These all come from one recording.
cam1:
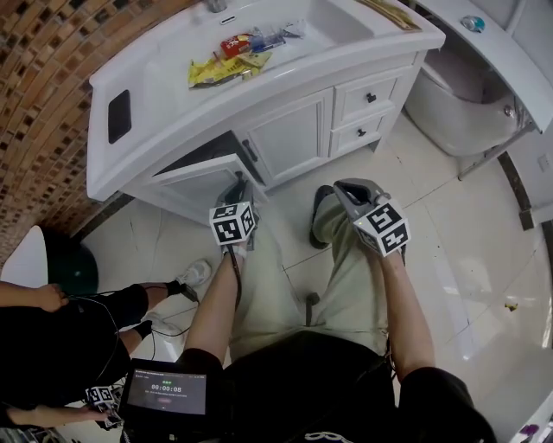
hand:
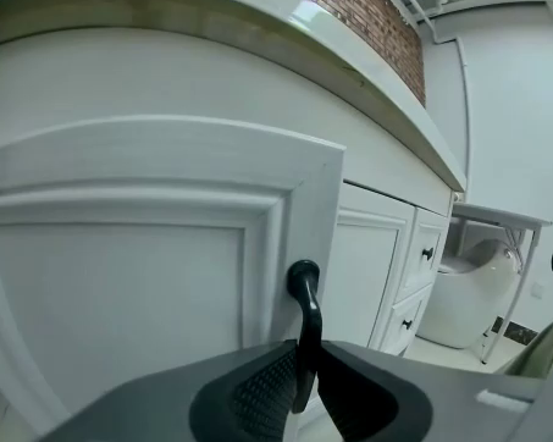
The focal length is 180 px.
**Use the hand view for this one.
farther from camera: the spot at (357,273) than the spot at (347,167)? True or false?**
true

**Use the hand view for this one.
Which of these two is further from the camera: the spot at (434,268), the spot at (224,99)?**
the spot at (434,268)

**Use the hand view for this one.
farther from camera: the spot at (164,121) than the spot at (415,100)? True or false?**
false

